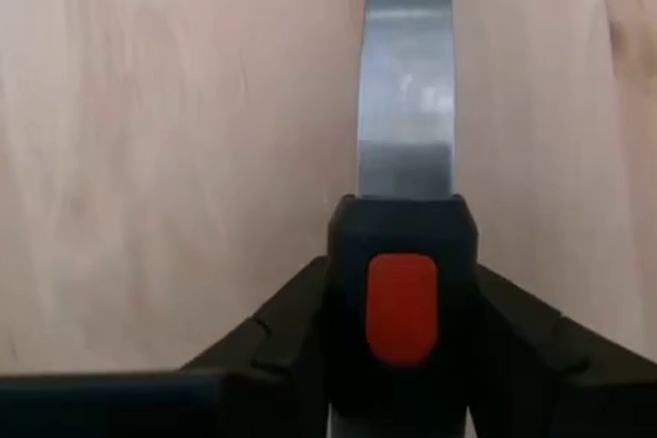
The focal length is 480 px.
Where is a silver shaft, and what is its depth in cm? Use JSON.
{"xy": [407, 72], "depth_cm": 8.8}
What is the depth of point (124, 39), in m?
0.107
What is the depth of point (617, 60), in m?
0.111
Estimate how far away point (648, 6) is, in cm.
11.1
